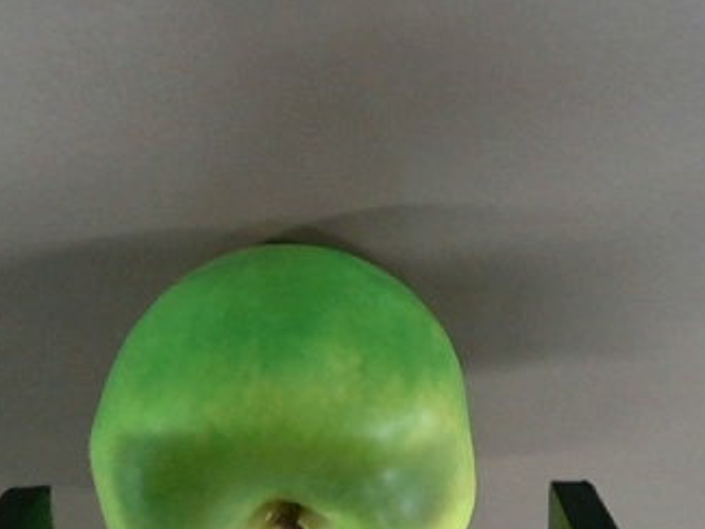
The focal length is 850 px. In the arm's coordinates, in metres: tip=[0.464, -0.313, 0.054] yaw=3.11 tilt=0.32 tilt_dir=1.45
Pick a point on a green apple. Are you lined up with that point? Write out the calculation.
Green apple: at (281, 449)
Where the gripper would land: (302, 499)
Error right in the picture ≈ -0.002 m
Error up in the picture ≈ 0.015 m
Picture right, in the arm's axes = (cos(yaw), sin(yaw)) = (cos(3.11), sin(3.11)) = (-1.000, 0.032)
Picture up, in the arm's axes = (-sin(yaw), cos(yaw)) = (-0.032, -1.000)
Move = error right × picture right + error up × picture up = -0.002 × (-1.000, 0.032) + 0.015 × (-0.032, -1.000) = (0.002, -0.015) m
Goal = tip + move = (0.464, -0.313) + (0.002, -0.015) = (0.466, -0.328) m
Distance to move = √(0.002² + (-0.015)²) = 0.015 m
Lined up (within 0.02 m)? 0.015 < 0.02, so yes
